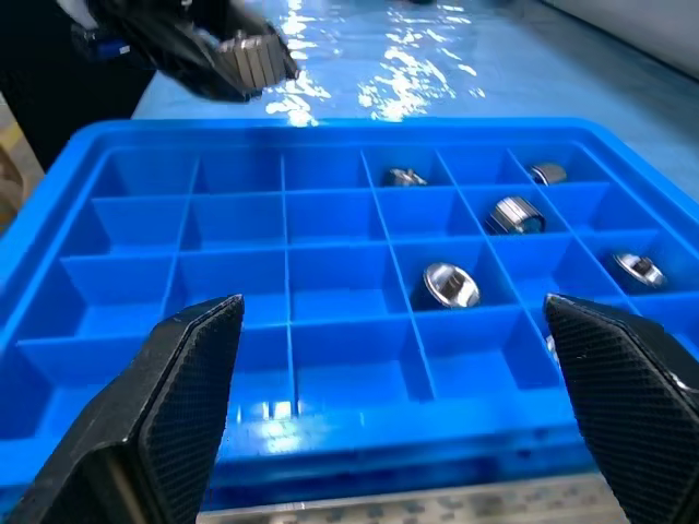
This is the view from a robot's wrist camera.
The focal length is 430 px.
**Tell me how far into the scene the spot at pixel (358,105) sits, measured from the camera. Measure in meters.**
around 0.430 metres

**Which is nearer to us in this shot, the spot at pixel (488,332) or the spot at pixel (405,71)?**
the spot at pixel (488,332)

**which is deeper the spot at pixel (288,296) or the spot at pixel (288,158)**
the spot at pixel (288,158)

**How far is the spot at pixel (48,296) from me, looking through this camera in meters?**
around 0.186 metres

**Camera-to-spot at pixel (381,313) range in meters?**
around 0.229 metres

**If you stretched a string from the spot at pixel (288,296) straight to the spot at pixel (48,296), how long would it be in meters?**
around 0.106 metres

